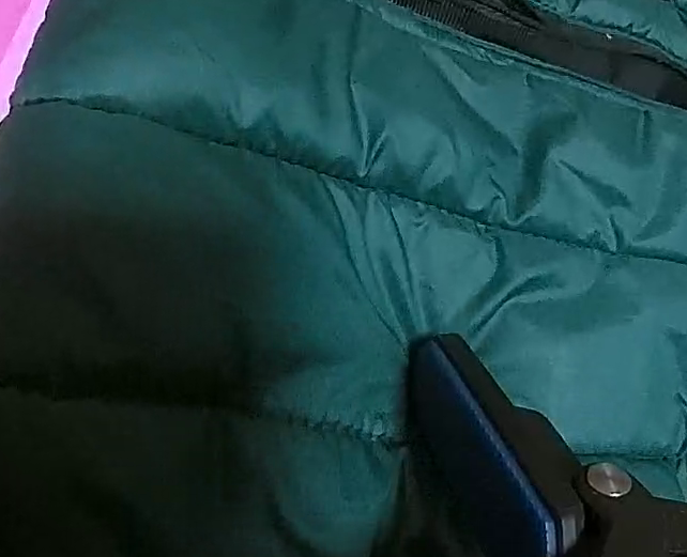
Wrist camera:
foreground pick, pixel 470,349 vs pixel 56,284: pixel 56,284
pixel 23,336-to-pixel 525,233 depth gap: 1.6 inches
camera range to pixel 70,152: 3.6 inches
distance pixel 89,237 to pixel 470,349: 2.5 inches
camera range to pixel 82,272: 3.5 inches
